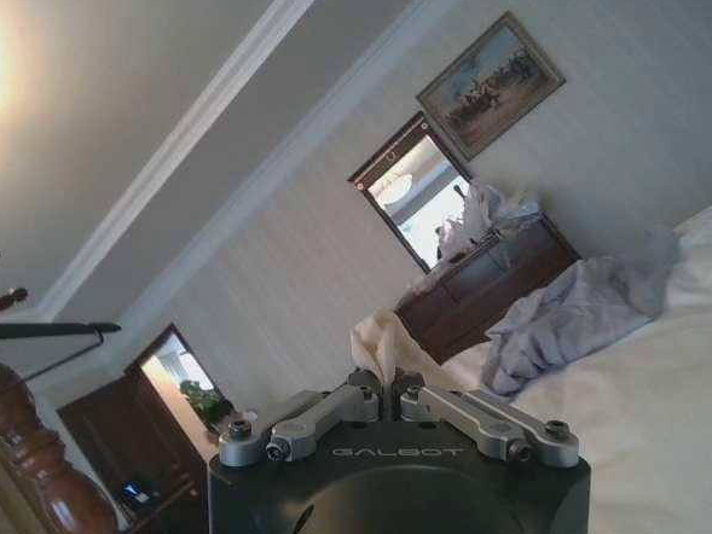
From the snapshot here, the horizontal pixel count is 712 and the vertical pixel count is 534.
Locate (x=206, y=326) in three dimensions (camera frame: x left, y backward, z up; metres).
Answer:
(1.421, -4.495, -0.567)

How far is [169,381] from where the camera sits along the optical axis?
4.881 meters

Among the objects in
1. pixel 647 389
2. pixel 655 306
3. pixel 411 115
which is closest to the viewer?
pixel 647 389

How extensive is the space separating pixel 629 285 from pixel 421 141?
264.9 cm

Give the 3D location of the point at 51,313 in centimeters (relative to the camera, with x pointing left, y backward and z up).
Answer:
(242.0, -374.5, -37.0)

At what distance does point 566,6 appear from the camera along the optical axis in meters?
3.001

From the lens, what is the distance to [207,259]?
4.375 meters

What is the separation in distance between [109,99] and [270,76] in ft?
3.118

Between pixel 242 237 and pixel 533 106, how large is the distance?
2.555 meters

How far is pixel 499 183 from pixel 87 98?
254.0cm

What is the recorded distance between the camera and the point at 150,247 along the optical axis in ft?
12.658

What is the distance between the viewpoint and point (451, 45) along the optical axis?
3300 millimetres

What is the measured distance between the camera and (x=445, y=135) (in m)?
3.395

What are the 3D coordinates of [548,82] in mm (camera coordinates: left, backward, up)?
(-1263, -3096, 1213)

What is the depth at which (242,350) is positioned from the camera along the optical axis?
4.376 metres

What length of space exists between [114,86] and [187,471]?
3748 mm

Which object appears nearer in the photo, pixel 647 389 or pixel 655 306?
pixel 647 389

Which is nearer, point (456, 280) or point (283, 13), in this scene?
point (283, 13)

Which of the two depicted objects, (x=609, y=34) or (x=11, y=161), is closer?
(x=11, y=161)

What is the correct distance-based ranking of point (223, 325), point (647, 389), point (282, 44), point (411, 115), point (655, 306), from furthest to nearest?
point (223, 325) → point (411, 115) → point (282, 44) → point (655, 306) → point (647, 389)

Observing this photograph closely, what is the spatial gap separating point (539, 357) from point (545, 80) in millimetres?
2734

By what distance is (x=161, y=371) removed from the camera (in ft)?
16.085

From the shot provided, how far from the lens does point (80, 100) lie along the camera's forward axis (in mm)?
2340
